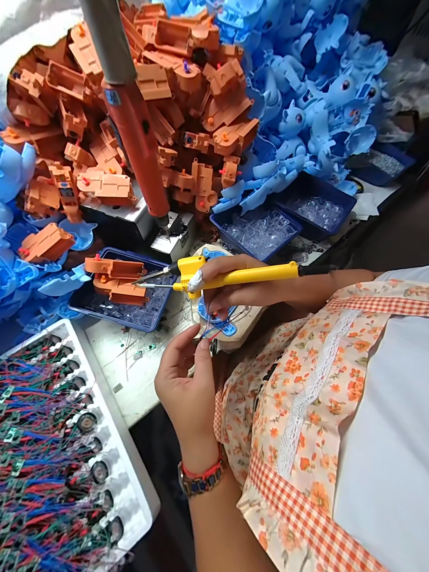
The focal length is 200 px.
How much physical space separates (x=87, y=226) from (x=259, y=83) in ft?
1.67

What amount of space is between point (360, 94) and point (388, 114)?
131 mm

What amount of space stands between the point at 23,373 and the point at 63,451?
14.4 centimetres

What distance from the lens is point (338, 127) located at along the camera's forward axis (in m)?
0.53

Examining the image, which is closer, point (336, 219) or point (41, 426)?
point (41, 426)

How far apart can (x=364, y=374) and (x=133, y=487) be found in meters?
0.32

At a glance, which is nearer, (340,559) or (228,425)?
(340,559)

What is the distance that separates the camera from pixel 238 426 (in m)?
0.34

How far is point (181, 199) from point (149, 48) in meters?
0.24

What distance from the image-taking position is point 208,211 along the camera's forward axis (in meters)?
0.46

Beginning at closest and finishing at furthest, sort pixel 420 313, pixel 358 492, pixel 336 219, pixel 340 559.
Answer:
pixel 340 559
pixel 358 492
pixel 420 313
pixel 336 219

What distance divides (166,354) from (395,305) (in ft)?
0.87

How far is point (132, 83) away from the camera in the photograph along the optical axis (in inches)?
7.51

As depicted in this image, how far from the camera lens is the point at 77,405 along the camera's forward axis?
0.32 meters

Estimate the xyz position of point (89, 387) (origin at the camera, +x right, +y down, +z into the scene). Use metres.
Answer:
(-0.206, 0.167, 0.335)

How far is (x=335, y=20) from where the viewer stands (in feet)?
1.61

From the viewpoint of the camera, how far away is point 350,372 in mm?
202

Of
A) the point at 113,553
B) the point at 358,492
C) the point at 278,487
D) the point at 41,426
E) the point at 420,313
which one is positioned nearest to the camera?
the point at 358,492

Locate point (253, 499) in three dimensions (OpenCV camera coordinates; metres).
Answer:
(0.035, 0.190, 0.180)

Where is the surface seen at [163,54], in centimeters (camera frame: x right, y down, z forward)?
(-8.6, -39.4, 34.4)

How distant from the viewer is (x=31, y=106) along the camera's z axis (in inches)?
13.14

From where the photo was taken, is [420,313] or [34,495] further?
[34,495]

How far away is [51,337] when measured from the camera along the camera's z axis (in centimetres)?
38.2
